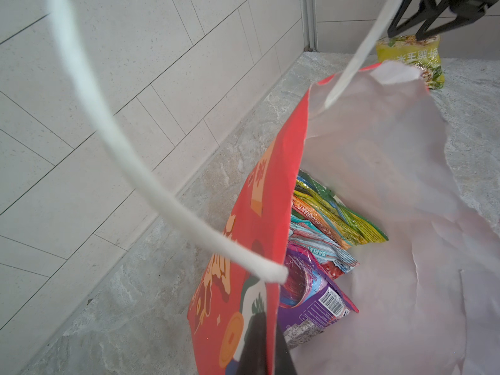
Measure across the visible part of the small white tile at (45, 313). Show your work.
Physical span: about 8.0 cm
Edge pixels: (30, 299), (59, 326)
Span in the image = sqrt((59 - 30)^2 + (326 - 299)^2) = 40 px
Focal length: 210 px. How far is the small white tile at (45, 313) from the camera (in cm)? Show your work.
Depth = focal length * physical span / span in the image = 210 * 8.0 / 40 = 42.0 cm
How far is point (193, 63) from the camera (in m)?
0.471
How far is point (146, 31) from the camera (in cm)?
38.7
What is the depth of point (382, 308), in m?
0.286
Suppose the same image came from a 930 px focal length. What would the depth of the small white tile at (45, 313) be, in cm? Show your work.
Depth = focal length * physical span / span in the image = 930 * 8.0 / 40 = 186.0 cm
